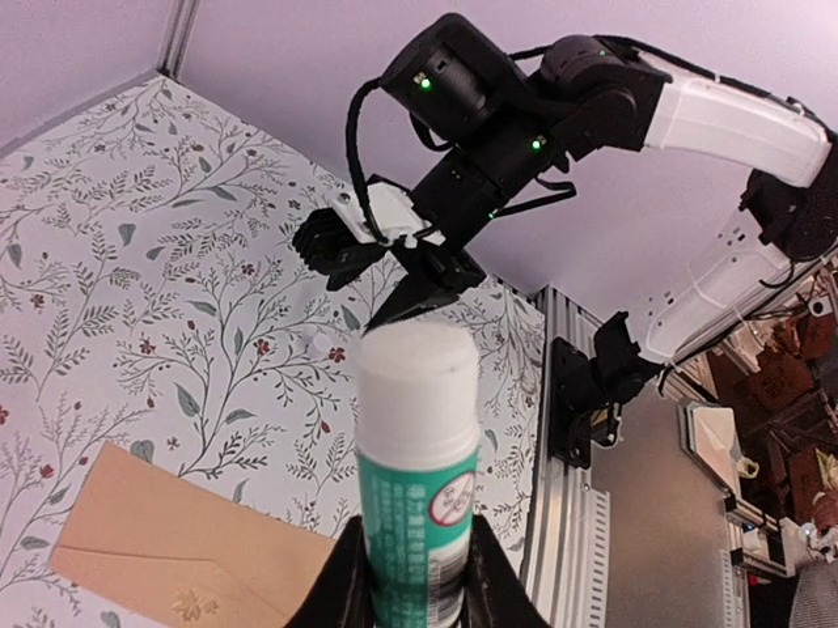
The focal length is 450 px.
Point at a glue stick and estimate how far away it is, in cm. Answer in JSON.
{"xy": [417, 432], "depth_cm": 5.7}
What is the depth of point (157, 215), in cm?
40.9
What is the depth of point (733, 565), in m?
0.561
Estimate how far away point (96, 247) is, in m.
0.349
